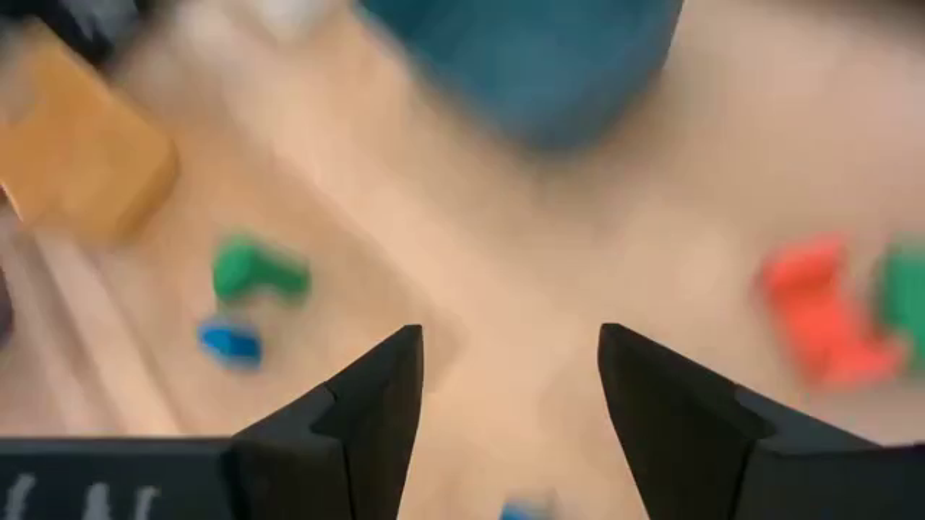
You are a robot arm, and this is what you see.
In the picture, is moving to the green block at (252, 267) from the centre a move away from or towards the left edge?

Towards

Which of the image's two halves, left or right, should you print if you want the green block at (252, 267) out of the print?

Right

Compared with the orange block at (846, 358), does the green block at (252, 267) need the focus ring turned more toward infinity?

Yes

